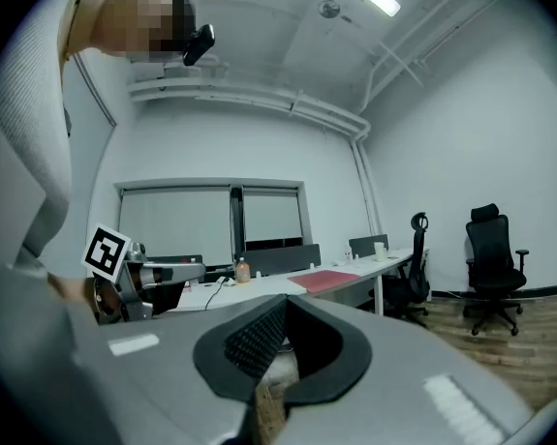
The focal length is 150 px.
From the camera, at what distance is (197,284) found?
42.23 inches

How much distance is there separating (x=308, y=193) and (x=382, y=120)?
1.978 metres

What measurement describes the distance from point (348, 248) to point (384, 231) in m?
1.106

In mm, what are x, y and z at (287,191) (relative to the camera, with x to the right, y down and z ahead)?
(109, -400, 1817)

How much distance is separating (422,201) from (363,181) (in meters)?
0.921

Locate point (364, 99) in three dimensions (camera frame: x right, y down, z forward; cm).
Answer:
(128.2, -190.5, 160.7)

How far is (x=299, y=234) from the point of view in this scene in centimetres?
177.8

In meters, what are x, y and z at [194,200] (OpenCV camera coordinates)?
(-0.891, -0.230, 1.429)

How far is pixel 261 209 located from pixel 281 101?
1.416 m

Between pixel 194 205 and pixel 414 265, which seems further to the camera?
pixel 194 205

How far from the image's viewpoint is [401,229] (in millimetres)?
1739

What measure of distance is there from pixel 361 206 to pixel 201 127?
239.4 cm

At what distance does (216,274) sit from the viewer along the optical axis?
136.5 cm

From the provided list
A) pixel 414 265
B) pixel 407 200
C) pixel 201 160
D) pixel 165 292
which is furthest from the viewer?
pixel 407 200

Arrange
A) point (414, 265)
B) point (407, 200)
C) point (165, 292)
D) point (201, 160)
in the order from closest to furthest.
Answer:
point (165, 292), point (414, 265), point (201, 160), point (407, 200)

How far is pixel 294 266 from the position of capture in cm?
138.3

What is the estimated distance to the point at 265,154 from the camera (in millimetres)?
1632

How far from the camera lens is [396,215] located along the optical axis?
5.925ft

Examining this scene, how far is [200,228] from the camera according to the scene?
139.7 cm

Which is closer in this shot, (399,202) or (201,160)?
(201,160)

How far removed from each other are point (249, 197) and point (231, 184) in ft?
0.846

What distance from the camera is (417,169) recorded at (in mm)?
1450

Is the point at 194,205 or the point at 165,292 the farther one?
the point at 194,205
